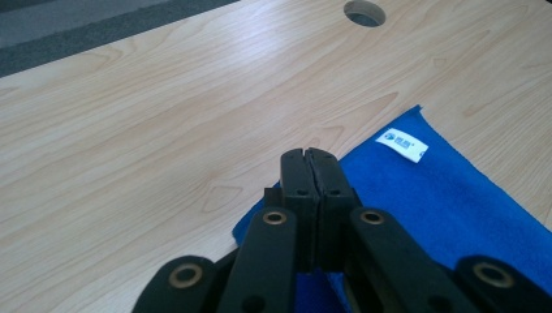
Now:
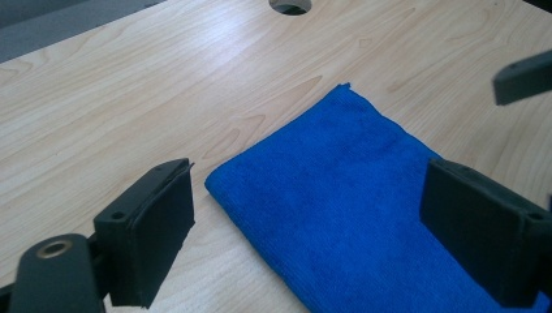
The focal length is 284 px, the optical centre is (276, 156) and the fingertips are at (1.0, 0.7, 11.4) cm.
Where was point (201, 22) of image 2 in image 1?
[278, 25]
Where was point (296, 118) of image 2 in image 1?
[375, 132]
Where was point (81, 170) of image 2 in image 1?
[170, 162]
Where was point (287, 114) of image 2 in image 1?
[365, 127]
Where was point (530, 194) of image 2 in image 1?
out of view
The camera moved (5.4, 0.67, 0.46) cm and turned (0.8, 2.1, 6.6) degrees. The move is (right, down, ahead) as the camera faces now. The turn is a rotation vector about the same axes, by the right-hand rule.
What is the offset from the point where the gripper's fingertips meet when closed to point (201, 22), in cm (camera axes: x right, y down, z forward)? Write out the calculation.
In image 1: (278, 25)
Lens distortion: small
With the camera's turn undone = (278, 25) rotated by (-0.8, -2.1, -6.6) degrees = (253, 31)
Shift in x = 253 - 201 = 52 px
Pixels from centre = 253 - 276 = -23 px
Depth = (focal length * move right - pixels from centre * move ahead) / shift = (284 * 5.4 - (-23) * 0.46) / 52 = (1533.6 - (-10.58)) / 52 = 1544.18 / 52 = 29.7 cm
Right of the camera: about -7.9 cm
Down from the camera: about -14.1 cm
From the fingertips = (right, down, depth) - fingertips = (-7.9, -14.1, 29.7) - (1.0, 0.7, 11.4) = (-8.9, -14.8, 18.3) cm
Is that point where the fingertips would close? no
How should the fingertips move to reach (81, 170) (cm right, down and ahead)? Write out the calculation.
In image 1: (170, 162)
Lens distortion: small
With the camera's turn undone = (170, 162) rotated by (-0.8, -2.1, -6.6) degrees = (160, 179)
Shift in x = 160 - 81 = 79 px
Pixels from centre = 160 - 276 = -116 px
Depth = (focal length * move right - pixels from centre * move ahead) / shift = (284 * 5.4 - (-116) * 0.46) / 79 = (1533.6 - (-53.36)) / 79 = 1586.96 / 79 = 20.1 cm
Right of the camera: about -14.0 cm
Down from the camera: about 1.0 cm
From the fingertips = (right, down, depth) - fingertips = (-14.0, 1.0, 20.1) - (1.0, 0.7, 11.4) = (-15.0, 0.3, 8.7) cm
Is that point where the fingertips would close? no
